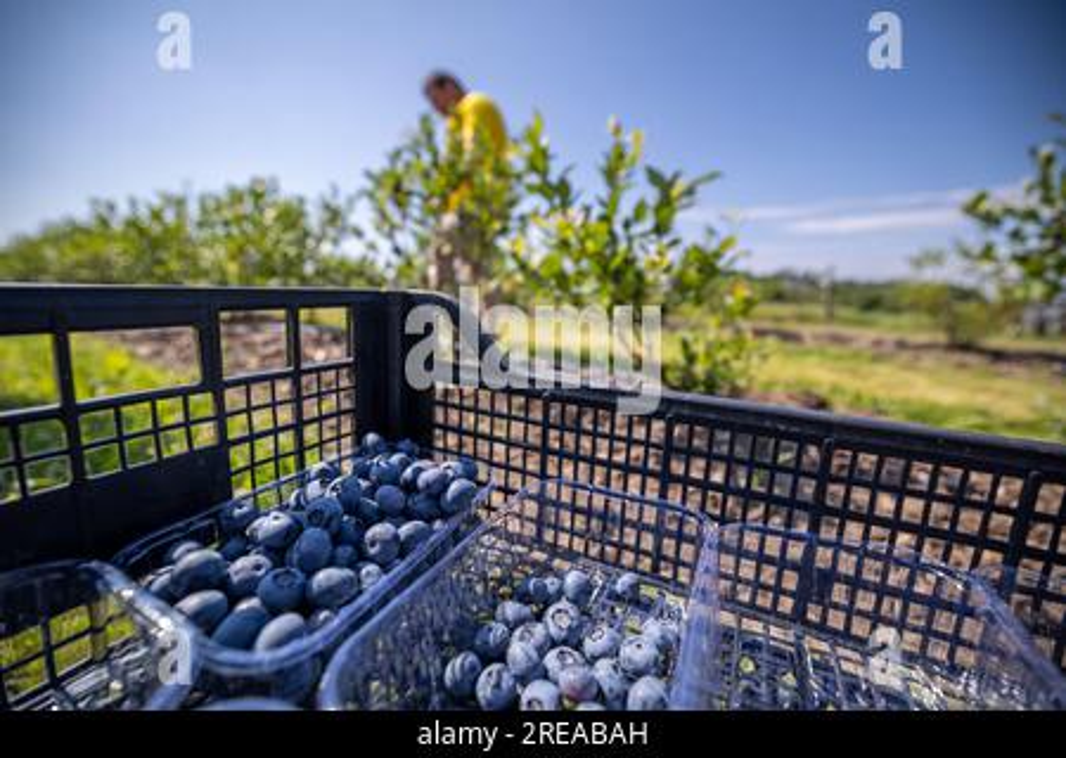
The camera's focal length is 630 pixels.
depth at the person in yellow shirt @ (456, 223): 10.9 ft
